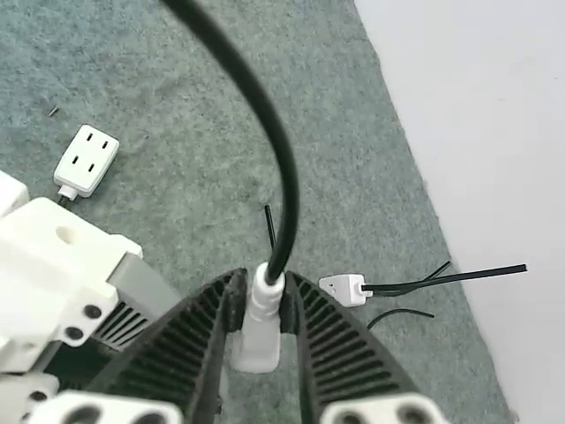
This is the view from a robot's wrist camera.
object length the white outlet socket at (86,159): 58 mm
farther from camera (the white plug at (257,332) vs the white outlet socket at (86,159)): The white outlet socket
